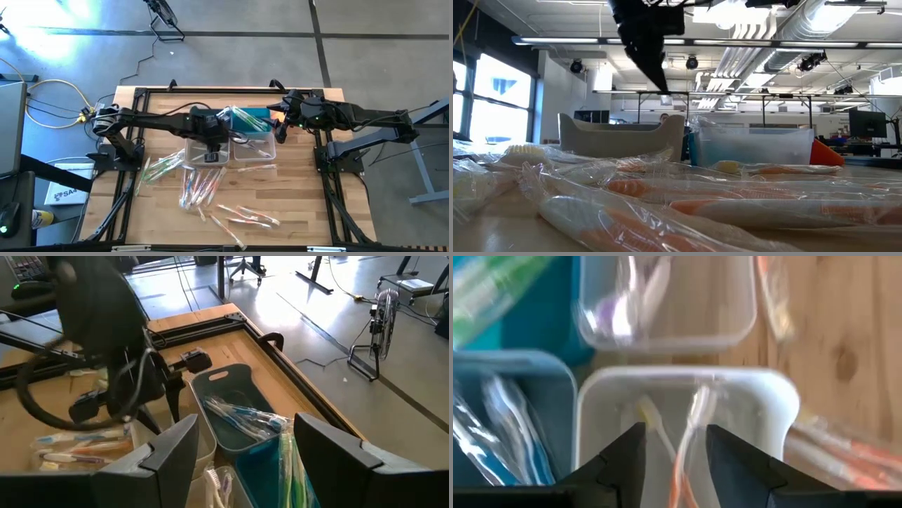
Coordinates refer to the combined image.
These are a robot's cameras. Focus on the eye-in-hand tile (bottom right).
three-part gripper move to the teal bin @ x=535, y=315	left 124 millimeters, up 45 millimeters and forward 155 millimeters
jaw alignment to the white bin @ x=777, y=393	right 69 millimeters and up 1 millimeter
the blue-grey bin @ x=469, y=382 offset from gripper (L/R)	left 165 millimeters
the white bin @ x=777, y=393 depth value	161 millimeters
